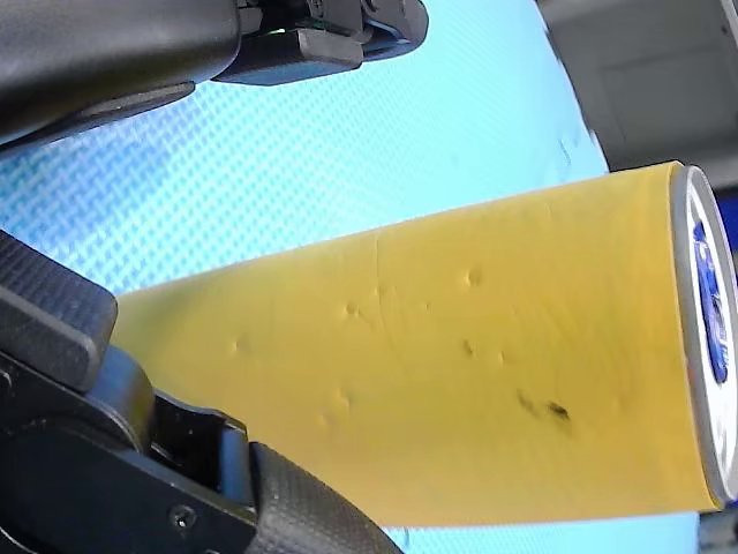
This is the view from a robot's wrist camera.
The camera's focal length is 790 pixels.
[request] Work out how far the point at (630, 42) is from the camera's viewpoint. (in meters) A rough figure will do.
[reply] 2.1
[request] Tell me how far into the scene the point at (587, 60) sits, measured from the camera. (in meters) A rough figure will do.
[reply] 2.2
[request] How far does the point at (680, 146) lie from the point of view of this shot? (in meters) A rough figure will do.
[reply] 2.2
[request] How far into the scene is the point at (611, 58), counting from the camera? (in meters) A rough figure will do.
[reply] 2.1
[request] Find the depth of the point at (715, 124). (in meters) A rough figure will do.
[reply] 2.1
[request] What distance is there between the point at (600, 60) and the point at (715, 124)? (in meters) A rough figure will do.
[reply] 0.4
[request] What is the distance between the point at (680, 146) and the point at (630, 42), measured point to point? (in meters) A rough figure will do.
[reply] 0.4
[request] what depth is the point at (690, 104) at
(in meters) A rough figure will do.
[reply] 2.1
